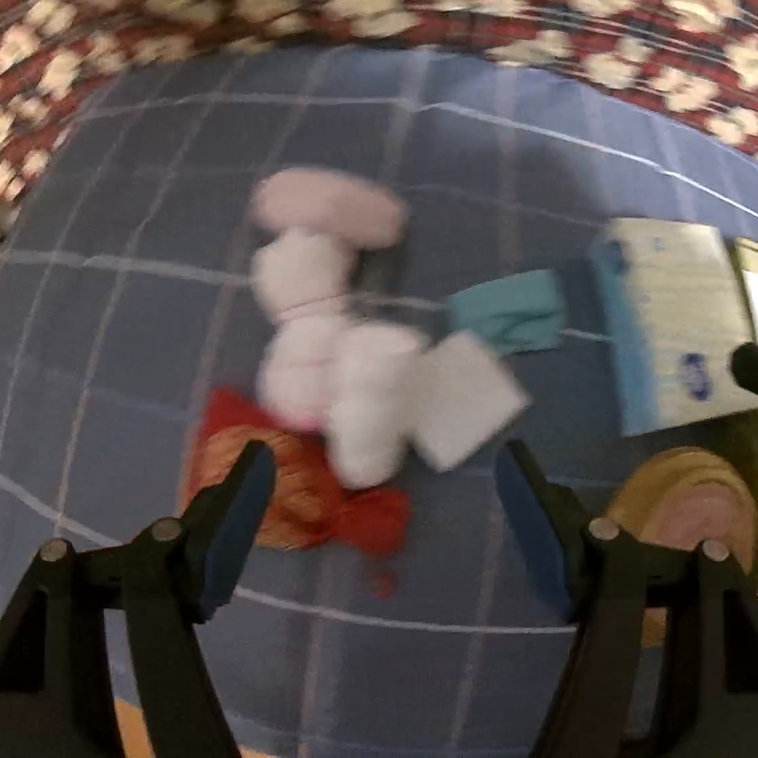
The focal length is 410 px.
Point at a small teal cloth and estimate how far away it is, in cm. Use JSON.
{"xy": [517, 314], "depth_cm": 23.0}
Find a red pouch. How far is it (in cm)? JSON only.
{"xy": [311, 509], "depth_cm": 18.0}
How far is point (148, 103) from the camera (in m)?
0.318
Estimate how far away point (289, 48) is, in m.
0.339
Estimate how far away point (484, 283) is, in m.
0.236
